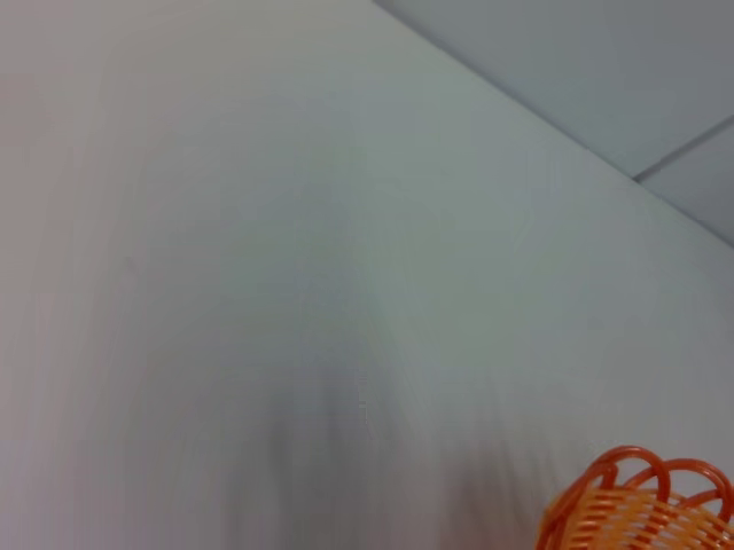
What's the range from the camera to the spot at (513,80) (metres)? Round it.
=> 0.48 metres
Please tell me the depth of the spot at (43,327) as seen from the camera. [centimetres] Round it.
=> 19 centimetres
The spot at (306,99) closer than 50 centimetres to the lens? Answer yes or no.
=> yes
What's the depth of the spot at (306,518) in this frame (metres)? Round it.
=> 0.21 metres
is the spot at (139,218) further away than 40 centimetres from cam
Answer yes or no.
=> no
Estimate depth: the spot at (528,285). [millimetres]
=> 375 millimetres
